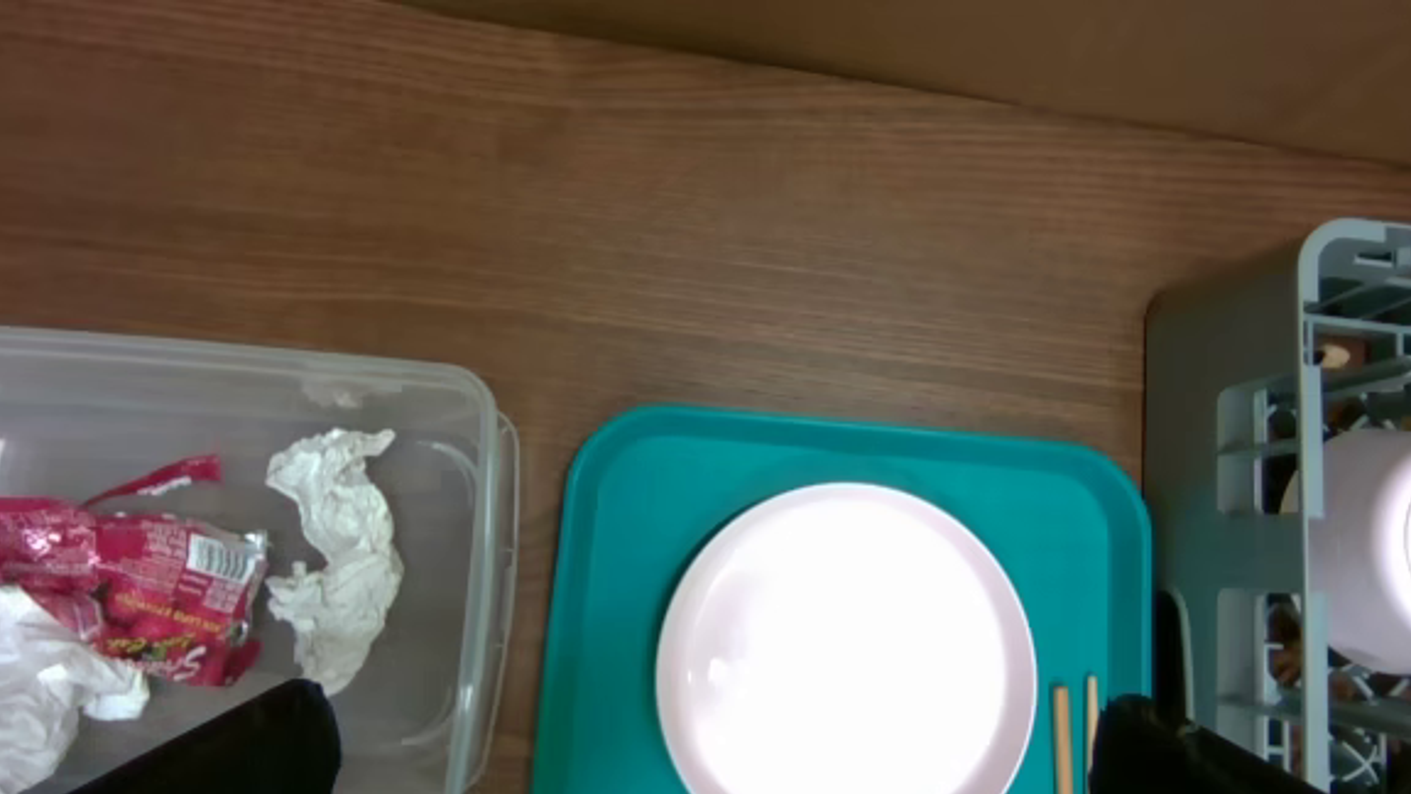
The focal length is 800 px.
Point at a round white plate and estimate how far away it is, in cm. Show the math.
Position in the image: (848, 660)
Endpoints: (657, 681), (1034, 681)
Size in the image = 1034 − 657 = 377 px
Real size ≈ 18.5 cm
Distance = focal length × real size ÷ size in the image = 800 × 18.5 ÷ 377 = 39.3 cm
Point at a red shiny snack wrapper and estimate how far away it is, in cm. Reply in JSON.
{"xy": [145, 579], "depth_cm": 36.6}
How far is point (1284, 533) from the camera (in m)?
0.338
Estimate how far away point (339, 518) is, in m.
0.370
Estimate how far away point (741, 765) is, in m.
0.388
